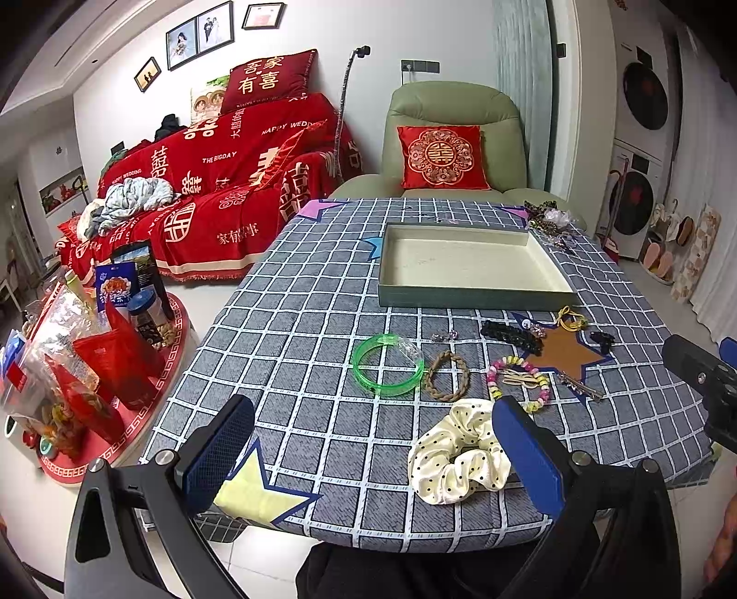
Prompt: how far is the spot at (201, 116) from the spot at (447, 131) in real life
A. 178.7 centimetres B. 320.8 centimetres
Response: A.

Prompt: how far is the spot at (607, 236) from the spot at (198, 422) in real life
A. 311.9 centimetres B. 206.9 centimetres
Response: B.

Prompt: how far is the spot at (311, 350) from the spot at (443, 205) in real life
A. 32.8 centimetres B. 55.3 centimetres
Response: B.

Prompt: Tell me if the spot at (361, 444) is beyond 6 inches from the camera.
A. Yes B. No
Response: A.

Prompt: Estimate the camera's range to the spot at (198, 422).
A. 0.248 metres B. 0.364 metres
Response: A.

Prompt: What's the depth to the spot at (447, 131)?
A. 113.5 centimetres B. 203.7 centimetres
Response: A.

